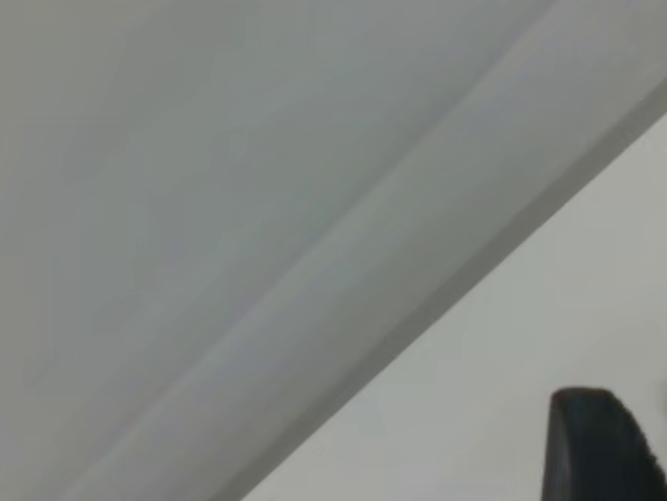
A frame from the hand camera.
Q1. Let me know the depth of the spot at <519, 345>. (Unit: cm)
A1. 42.8 cm

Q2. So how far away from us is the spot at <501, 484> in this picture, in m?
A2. 0.405 m

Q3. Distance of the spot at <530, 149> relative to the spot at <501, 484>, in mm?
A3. 165 mm

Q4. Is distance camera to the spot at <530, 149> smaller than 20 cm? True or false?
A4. false

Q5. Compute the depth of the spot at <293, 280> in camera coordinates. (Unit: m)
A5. 0.483 m

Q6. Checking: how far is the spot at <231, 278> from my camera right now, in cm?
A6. 47.0 cm

